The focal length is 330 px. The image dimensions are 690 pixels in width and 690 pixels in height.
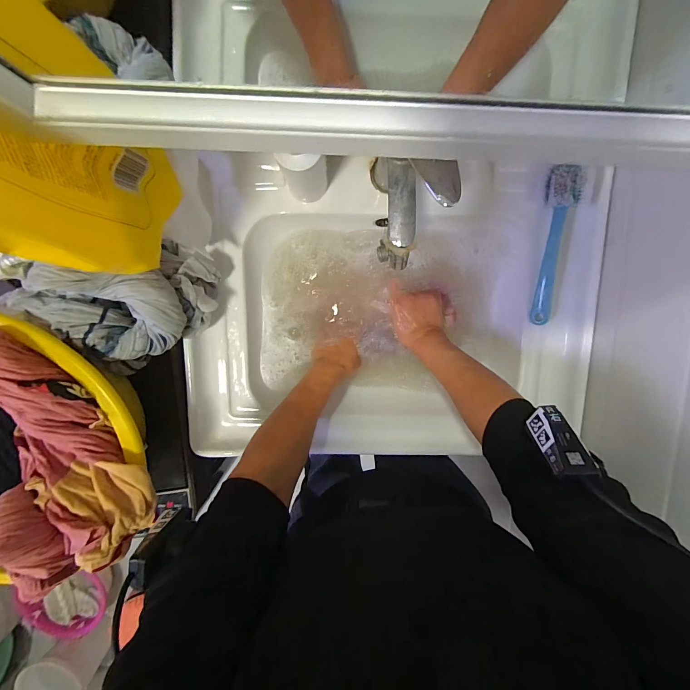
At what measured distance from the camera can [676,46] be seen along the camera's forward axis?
1.214 feet

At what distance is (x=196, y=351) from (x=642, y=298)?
1.941ft

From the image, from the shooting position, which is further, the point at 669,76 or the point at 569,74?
the point at 569,74

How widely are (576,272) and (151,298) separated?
568 mm

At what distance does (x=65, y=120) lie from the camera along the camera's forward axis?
0.181 meters

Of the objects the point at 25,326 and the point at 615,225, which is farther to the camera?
the point at 615,225

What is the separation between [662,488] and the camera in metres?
0.370

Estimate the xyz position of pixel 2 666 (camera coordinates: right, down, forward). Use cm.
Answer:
(-138.0, 129.6, 133.4)

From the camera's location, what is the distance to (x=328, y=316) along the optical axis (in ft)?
1.818

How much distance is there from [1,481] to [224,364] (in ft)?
0.944

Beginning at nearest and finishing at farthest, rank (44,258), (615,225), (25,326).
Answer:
(44,258), (25,326), (615,225)

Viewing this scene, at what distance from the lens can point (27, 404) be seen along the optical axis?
1.103ft

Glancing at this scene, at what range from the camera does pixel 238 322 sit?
51.2cm

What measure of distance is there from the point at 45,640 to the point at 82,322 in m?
1.938

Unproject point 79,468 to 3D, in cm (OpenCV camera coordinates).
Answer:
(-29.2, 13.5, 36.3)

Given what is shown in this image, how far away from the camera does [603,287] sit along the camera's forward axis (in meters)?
0.459

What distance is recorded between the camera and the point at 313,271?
1.773ft

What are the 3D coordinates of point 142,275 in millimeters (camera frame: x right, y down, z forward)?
(-234, -80, 381)

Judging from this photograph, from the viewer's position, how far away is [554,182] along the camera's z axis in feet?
1.457

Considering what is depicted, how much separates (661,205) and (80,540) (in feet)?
2.424

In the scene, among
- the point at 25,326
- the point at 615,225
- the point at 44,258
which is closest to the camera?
the point at 44,258

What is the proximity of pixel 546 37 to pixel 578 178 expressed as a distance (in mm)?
202
